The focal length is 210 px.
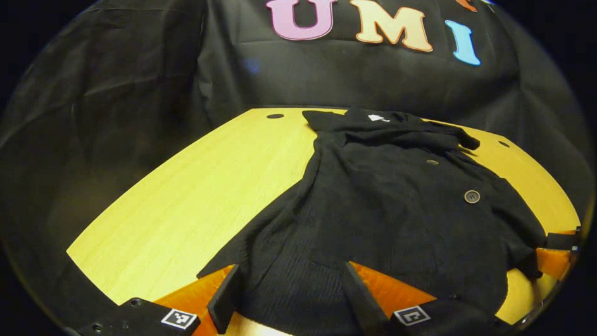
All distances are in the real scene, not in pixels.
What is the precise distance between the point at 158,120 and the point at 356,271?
706 millimetres

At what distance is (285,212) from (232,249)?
0.210 feet

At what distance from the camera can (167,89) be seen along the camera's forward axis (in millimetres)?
547

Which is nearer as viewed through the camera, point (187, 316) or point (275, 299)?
point (187, 316)

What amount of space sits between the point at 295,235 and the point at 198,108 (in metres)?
0.82

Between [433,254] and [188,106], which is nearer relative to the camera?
[433,254]

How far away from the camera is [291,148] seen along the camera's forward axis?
1.136ft

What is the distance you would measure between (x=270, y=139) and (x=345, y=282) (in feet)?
1.08

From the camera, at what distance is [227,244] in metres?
0.15

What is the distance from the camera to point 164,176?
0.27 meters

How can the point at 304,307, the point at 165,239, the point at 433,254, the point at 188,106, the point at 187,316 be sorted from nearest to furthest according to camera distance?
1. the point at 187,316
2. the point at 304,307
3. the point at 433,254
4. the point at 165,239
5. the point at 188,106

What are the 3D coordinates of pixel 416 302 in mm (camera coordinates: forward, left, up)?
(66, -62, -76)

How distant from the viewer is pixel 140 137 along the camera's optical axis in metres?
0.46

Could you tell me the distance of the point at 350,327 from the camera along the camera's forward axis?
84 mm

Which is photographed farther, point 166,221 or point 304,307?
point 166,221

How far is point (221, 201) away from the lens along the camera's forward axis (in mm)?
214

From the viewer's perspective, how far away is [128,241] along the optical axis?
5.66 inches

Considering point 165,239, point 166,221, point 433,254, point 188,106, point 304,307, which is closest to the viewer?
point 304,307

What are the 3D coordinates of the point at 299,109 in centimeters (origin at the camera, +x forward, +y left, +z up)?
(64.9, -0.5, 22.2)

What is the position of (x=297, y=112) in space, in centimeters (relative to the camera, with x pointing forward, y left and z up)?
(61.8, 0.3, 20.1)

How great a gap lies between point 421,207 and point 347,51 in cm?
76.7

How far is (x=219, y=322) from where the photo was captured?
67mm

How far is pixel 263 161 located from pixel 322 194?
12.5cm
